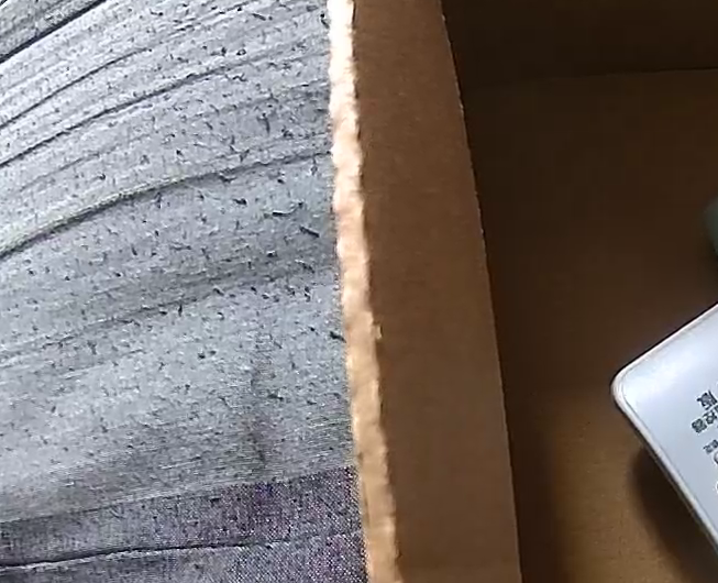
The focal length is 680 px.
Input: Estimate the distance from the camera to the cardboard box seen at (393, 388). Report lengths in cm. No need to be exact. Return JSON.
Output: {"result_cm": 6}
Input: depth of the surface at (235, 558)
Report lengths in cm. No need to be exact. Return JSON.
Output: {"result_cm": 17}
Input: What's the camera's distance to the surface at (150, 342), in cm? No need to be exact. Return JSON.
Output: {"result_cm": 21}
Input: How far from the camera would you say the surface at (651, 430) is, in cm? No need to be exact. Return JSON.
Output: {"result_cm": 13}
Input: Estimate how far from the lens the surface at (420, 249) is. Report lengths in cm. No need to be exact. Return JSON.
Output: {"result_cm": 8}
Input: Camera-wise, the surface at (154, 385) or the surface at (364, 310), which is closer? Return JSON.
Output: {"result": "surface at (364, 310)"}
